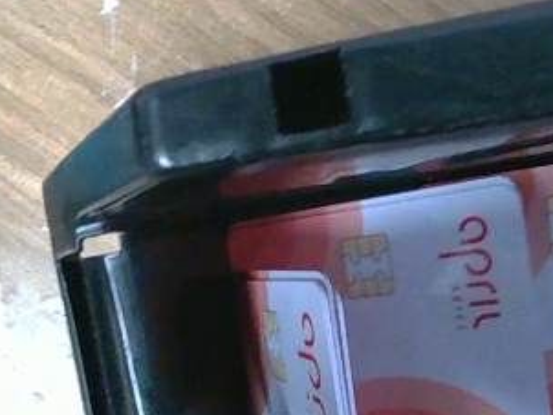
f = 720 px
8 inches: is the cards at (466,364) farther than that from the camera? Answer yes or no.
No.

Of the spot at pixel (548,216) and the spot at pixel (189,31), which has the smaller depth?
It's the spot at pixel (548,216).

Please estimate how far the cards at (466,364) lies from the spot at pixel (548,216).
Roughly 1.1 inches.

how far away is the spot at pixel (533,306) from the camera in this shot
Maybe 4.7 inches.

